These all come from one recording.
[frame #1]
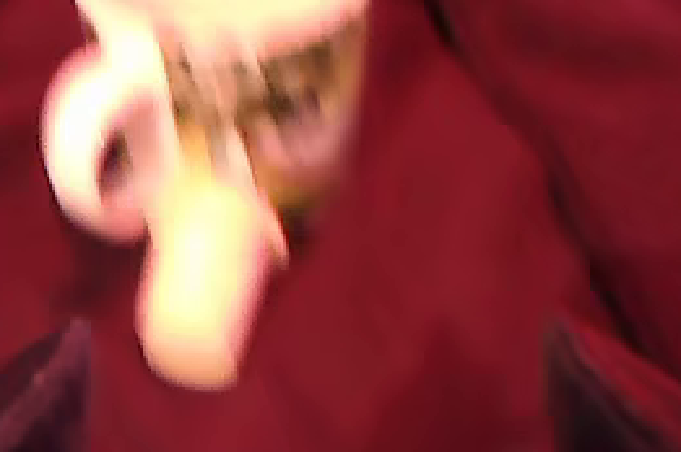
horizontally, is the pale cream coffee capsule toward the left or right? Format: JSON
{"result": "left"}

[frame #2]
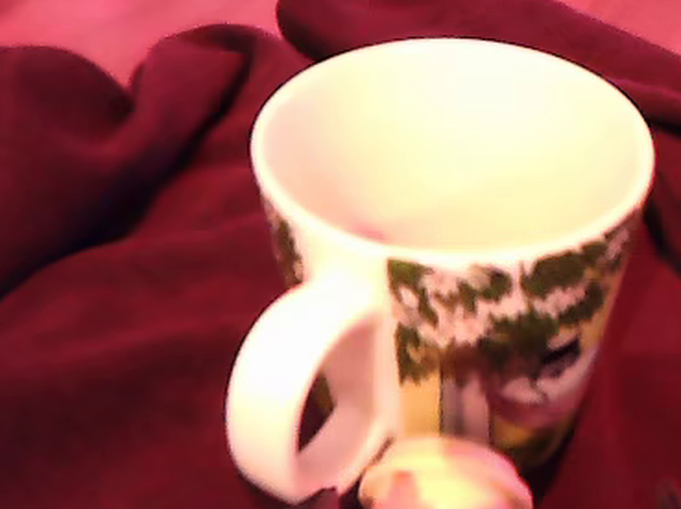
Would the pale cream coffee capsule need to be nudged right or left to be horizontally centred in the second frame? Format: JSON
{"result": "left"}

